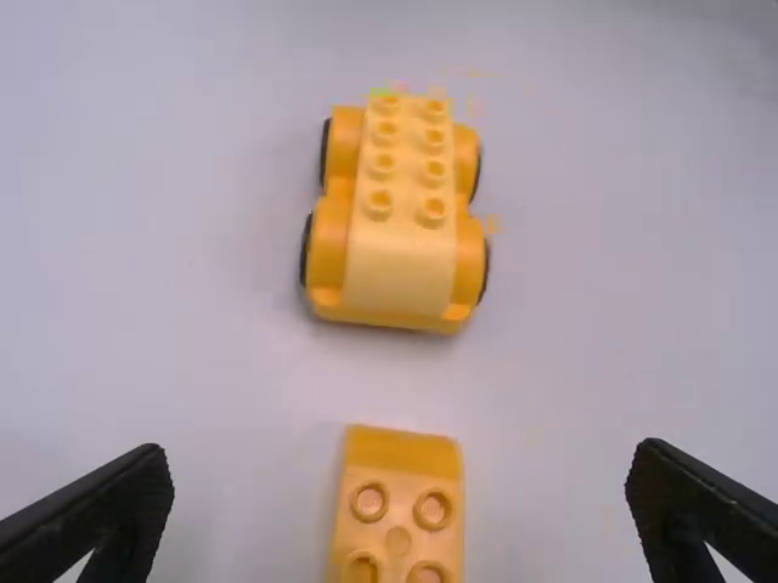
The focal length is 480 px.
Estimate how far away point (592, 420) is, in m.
0.162
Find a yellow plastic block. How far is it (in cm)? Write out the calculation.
Pixel: (401, 497)
Edge pixels: (337, 503), (462, 519)
Apparent size = sqrt((462 - 337)^2 + (519 - 503)^2) = 126 px
True size ≈ 3.1 cm
Distance from the camera = focal length * true size / apparent size = 480 * 3.1 / 126 = 11.8 cm
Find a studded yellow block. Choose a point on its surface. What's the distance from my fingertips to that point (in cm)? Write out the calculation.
Where the fingertips would meet: at (401, 468), depth ≈ 9.5 cm
Studded yellow block: at (395, 252), depth ≈ 14.0 cm
Ahead = object depth - fingertip depth = 14.0 - 9.5 = 4.5 cm
Right of the fingertips ≈ -0.2 cm
Down from the fingertips ≈ -4.7 cm
Total distance = sqrt(ahead^2 + right^2 + down^2) = sqrt(4.5^2 + (-0.2)^2 + (-4.7)^2) = 6.5 cm
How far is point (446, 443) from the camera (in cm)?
13.2
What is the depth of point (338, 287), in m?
0.150
